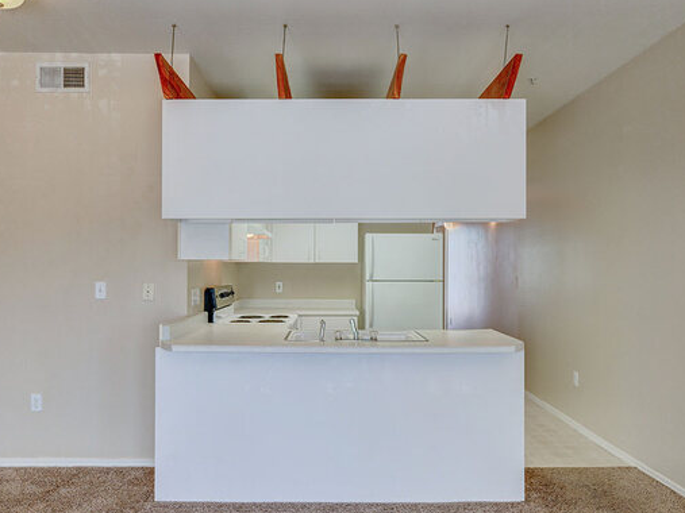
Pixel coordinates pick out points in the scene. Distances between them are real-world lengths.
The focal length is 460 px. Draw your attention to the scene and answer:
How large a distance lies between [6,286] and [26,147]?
92 centimetres

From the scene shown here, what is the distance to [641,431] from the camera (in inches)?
115

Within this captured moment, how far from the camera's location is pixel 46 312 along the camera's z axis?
116 inches

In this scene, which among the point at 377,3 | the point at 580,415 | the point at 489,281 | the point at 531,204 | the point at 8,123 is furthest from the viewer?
the point at 489,281

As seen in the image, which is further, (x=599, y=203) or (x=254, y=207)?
(x=599, y=203)

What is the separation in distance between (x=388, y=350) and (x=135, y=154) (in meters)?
2.06

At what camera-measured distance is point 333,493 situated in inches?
98.6

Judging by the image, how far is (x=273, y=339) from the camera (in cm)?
265

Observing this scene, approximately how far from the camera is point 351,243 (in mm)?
4704

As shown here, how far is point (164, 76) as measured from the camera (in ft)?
8.26

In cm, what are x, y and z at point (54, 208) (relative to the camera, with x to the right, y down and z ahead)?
(-189, -31, 296)

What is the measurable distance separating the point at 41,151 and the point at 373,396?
8.64ft

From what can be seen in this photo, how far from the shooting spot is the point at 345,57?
3044 millimetres

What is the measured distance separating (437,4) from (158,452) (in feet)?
9.39

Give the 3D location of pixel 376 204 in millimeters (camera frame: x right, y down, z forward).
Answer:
(199, -309, 2719)

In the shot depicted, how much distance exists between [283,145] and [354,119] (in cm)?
45

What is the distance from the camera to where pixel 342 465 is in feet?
8.27

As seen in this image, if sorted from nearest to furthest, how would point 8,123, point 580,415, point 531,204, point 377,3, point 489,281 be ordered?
point 377,3 < point 8,123 < point 580,415 < point 531,204 < point 489,281

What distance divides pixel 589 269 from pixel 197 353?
2.90m

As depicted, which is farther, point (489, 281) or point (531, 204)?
point (489, 281)

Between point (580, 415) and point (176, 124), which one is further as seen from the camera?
point (580, 415)

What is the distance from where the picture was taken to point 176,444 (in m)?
2.52

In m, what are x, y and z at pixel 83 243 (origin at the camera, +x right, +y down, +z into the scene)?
(-1.71, -0.08, 2.96)
